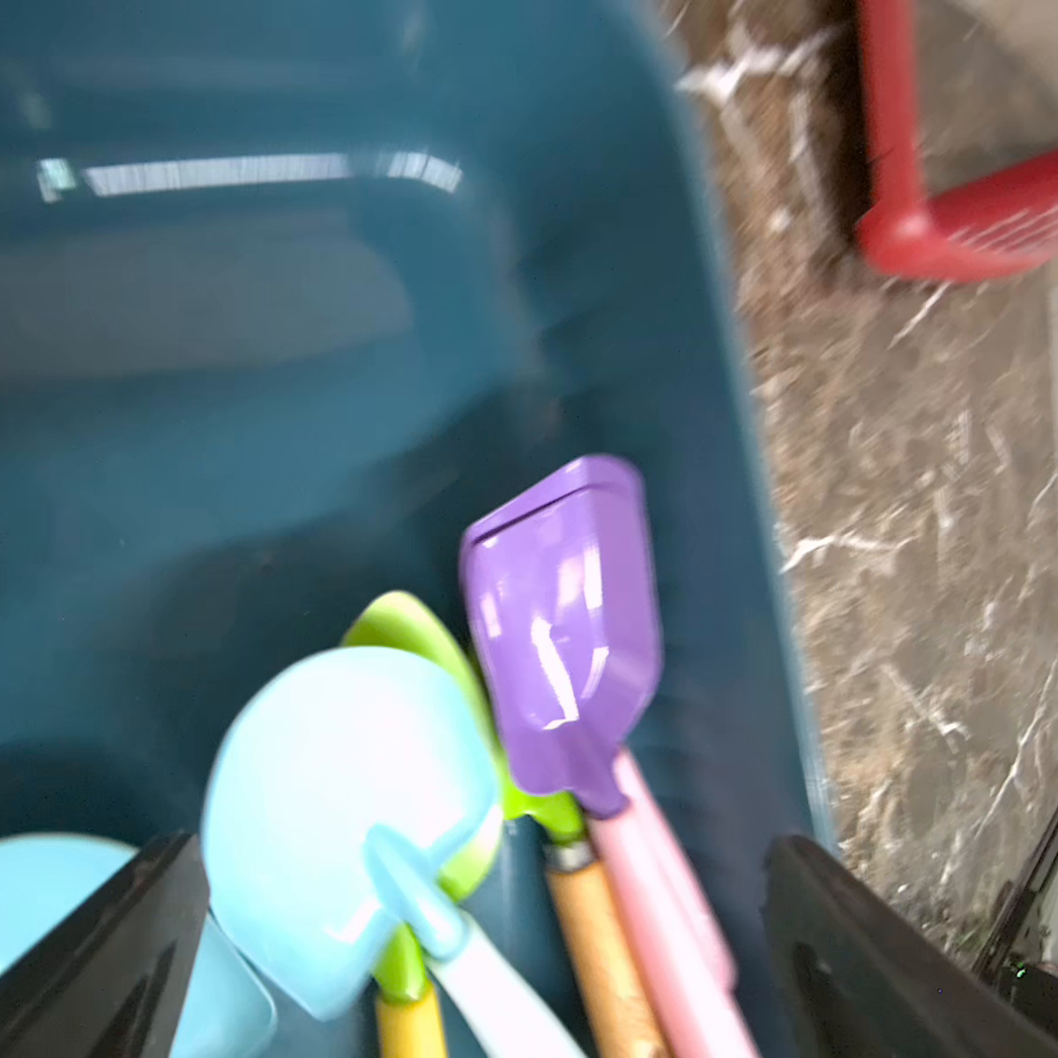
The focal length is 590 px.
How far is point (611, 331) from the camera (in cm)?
18.2
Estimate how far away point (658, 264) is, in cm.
16.4
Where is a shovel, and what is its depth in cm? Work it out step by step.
Pixel: (350, 791)
Endpoints: (221, 926), (459, 852)
Size in the image = sqrt((459 - 221)^2 + (926 - 852)^2) = 249 px
Physical size ≈ 6.0 cm
Depth = focal length * physical size / size in the image = 590 * 6.0 / 249 = 14.2 cm
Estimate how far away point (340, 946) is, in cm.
14.6
